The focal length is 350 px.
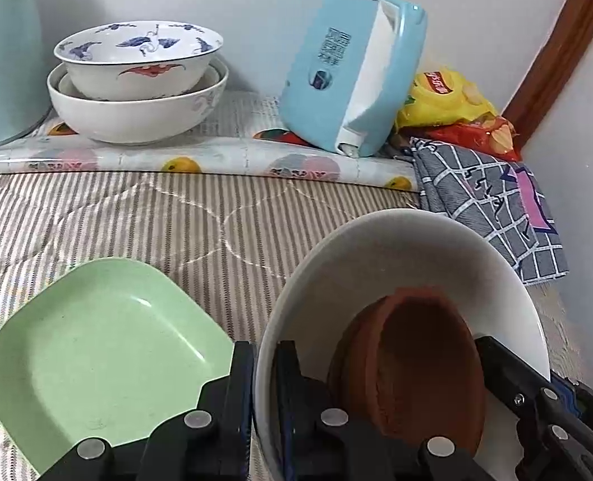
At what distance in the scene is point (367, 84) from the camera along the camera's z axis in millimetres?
326

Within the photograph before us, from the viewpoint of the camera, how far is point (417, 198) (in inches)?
16.56

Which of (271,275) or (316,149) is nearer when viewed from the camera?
(271,275)

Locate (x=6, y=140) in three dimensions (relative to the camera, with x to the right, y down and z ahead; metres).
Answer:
(-0.319, -0.121, 0.273)

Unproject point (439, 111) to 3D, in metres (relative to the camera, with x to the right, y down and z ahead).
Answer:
(0.207, -0.186, 0.440)

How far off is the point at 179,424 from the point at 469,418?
0.107 metres

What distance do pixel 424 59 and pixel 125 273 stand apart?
53.7 cm

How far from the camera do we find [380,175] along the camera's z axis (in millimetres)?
382

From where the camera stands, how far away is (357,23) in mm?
303

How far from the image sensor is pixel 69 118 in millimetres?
252

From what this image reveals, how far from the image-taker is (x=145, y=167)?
301 mm

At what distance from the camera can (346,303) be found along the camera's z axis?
0.127 metres

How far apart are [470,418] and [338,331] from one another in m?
0.066

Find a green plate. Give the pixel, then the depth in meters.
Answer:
(100,356), 0.185 meters

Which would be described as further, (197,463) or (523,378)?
(523,378)

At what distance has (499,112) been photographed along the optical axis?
600 millimetres

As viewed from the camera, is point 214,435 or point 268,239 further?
point 268,239

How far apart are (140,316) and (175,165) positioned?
0.158m
